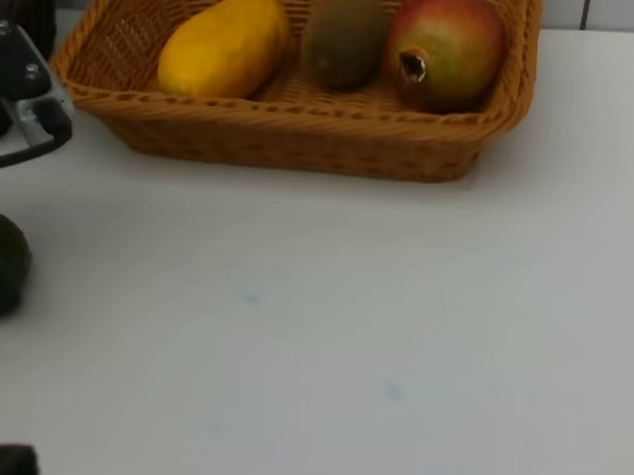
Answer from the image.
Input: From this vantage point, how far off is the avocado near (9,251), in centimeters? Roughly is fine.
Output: 49 centimeters
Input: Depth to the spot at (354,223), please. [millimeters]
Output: 537 millimeters
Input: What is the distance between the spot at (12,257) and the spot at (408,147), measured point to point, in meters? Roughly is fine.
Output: 0.24 meters
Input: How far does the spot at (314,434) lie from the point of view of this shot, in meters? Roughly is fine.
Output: 0.43 meters
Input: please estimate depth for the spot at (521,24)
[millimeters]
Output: 565 millimeters
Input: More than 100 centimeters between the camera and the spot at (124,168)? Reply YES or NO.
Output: NO
